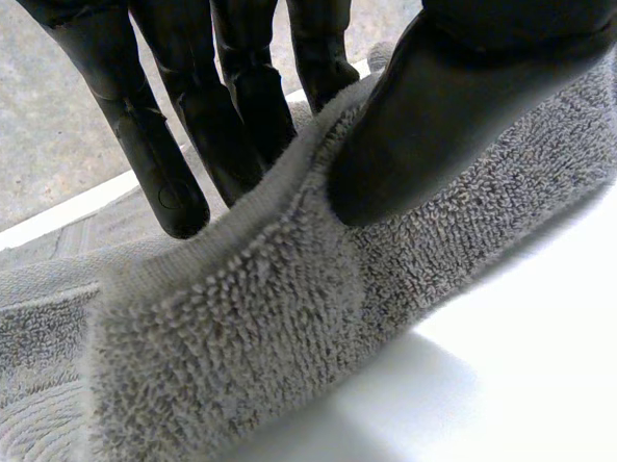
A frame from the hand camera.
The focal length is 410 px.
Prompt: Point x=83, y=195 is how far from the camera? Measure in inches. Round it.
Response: 23 in

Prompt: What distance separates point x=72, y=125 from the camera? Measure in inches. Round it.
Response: 22 in

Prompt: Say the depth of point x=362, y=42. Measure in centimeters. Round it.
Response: 85 cm

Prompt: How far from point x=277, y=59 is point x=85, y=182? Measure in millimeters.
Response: 390 mm

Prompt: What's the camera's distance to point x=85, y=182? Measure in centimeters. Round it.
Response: 59 cm

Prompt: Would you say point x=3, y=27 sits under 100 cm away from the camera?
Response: yes

